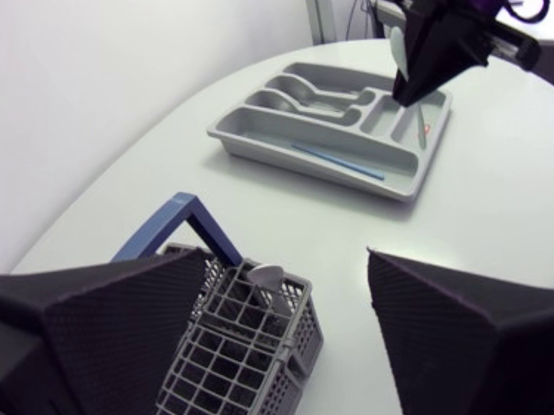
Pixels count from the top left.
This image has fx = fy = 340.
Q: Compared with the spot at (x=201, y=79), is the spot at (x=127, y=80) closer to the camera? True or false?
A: true
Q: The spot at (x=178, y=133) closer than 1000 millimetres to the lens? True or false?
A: true
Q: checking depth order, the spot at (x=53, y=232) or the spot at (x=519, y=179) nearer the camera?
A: the spot at (x=519, y=179)
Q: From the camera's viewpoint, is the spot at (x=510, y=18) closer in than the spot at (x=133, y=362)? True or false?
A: false
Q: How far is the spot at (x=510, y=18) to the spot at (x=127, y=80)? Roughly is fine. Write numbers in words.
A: one thousand two hundred forty-four millimetres
